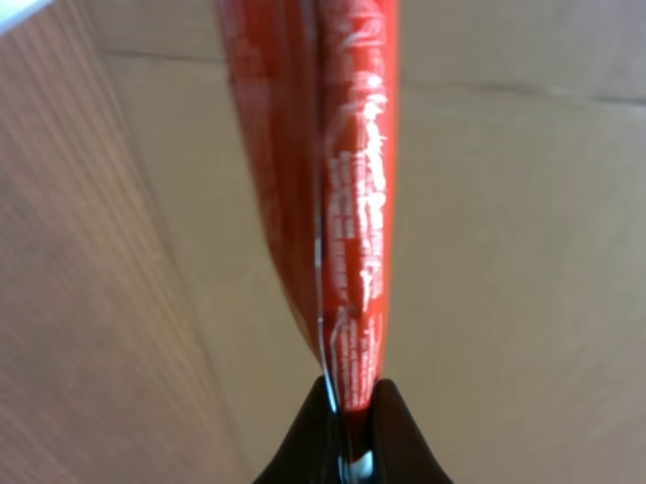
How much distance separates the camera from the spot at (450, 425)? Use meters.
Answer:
0.449 m.
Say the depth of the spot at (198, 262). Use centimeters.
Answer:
31.0 cm.
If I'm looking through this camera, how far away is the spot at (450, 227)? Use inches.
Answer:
10.1 in.
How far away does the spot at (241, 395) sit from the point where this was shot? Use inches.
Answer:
17.9 in.
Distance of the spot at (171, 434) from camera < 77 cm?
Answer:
Yep.
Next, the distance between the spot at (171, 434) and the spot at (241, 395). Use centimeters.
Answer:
14.4 cm.
